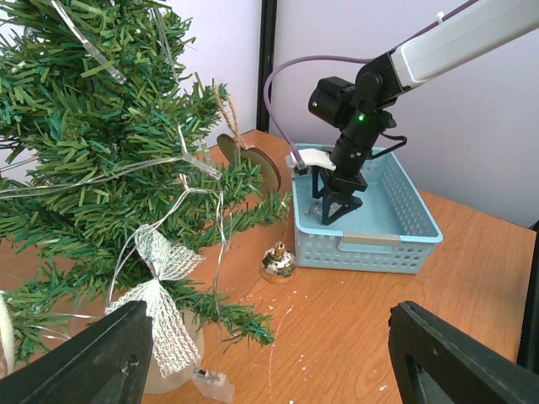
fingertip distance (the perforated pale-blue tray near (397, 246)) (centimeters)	41
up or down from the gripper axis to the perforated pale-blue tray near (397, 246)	down
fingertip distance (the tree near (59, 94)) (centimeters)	18
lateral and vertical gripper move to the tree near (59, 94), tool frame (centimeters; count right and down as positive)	(-12, -5)
